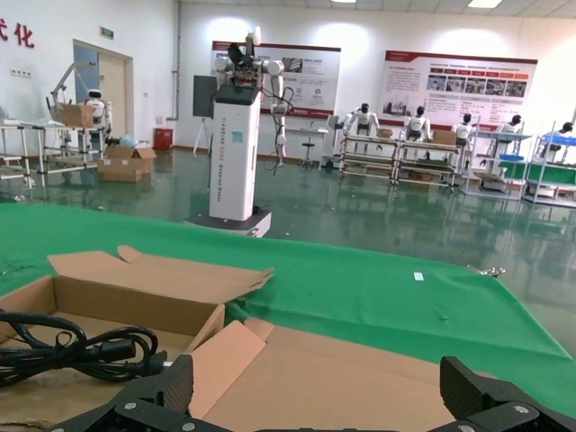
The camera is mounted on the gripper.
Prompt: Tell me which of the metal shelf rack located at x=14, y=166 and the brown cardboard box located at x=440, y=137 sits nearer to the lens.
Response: metal shelf rack

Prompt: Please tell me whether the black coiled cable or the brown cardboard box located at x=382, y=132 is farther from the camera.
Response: brown cardboard box

